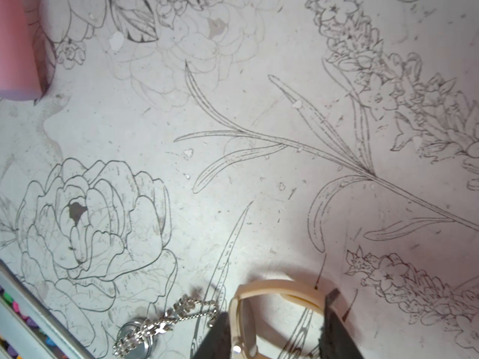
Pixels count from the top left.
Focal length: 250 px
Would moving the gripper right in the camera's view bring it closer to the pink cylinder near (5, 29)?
No.
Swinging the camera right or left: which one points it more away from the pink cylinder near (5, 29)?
Right.
